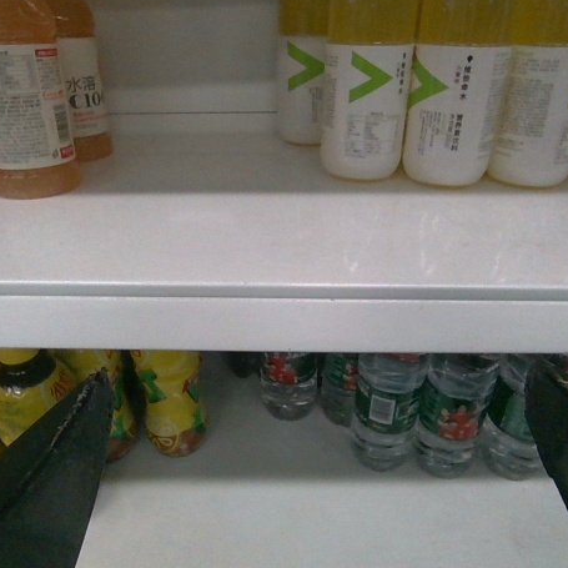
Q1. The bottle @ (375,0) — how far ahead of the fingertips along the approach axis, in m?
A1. 0.316 meters.

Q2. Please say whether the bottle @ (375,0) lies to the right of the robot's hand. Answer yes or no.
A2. Yes.

